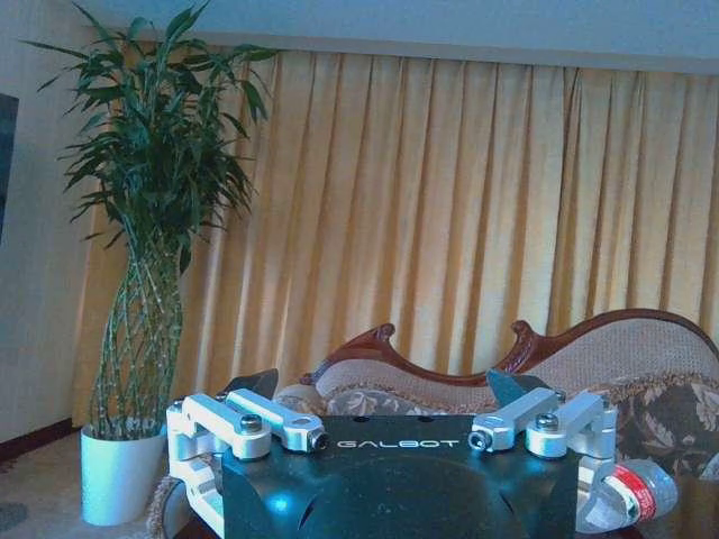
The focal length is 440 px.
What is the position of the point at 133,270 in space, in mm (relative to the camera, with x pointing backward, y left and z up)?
(-1803, 937, 18)

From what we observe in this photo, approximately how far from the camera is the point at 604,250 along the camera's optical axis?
2.364 metres

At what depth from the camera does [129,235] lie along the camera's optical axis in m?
1.793

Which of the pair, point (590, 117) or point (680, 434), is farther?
point (590, 117)

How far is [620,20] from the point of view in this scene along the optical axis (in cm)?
187.3

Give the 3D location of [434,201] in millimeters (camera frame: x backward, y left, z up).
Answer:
(-2424, -396, 399)

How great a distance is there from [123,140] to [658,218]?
2.603m

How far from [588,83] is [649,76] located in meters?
0.330

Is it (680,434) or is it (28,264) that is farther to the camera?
(28,264)

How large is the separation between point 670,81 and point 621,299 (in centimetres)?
120.6

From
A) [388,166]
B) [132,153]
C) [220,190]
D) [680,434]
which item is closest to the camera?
[680,434]

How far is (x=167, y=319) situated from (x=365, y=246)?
1.085 m

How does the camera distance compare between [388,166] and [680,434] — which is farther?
[388,166]

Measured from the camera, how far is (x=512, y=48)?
2.227 metres

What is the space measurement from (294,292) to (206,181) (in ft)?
2.852

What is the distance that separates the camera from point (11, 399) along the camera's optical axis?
217.8 cm

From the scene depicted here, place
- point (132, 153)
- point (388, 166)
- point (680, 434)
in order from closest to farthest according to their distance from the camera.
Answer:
point (680, 434)
point (132, 153)
point (388, 166)

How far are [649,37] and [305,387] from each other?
2.167m

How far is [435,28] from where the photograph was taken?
6.859 ft

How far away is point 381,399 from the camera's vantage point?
63.72 inches

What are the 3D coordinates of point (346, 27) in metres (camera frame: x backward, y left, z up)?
(-2.160, 0.075, 1.213)

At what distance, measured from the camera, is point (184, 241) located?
1.838 metres

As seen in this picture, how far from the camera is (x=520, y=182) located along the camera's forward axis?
238.2 cm
